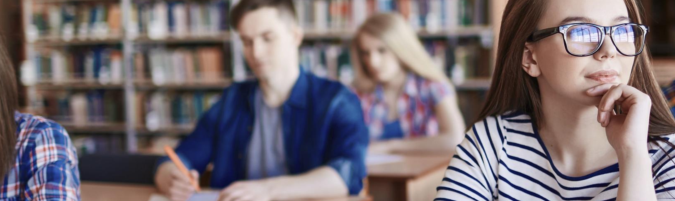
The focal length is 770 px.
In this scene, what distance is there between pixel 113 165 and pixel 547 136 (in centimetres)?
163

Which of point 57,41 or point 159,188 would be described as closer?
point 159,188

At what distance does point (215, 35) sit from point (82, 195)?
3568 millimetres

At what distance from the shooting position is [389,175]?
8.88ft

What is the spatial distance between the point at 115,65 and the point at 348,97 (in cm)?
420

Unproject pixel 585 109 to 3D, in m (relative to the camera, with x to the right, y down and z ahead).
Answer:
(0.40, 0.01, 1.23)

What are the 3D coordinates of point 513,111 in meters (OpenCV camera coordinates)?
(0.31, 0.02, 1.38)

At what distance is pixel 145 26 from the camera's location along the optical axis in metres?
6.05

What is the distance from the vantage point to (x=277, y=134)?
245cm

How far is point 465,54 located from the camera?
5.06 m

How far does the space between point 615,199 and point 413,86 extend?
2.39 m

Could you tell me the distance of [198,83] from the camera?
5.84 metres

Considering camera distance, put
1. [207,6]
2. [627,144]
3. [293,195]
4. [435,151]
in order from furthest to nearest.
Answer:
[207,6] → [435,151] → [293,195] → [627,144]

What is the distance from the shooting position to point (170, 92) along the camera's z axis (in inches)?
245

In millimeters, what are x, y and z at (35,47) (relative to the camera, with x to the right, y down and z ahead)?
(-2584, -449, 6586)

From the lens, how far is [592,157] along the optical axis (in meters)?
1.25

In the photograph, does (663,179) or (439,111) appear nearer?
(663,179)

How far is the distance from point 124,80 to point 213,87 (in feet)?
2.60

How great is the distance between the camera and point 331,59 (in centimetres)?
537

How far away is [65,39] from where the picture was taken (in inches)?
250

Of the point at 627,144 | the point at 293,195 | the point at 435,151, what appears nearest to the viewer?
the point at 627,144

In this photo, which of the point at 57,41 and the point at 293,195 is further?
the point at 57,41

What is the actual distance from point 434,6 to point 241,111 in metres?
2.82
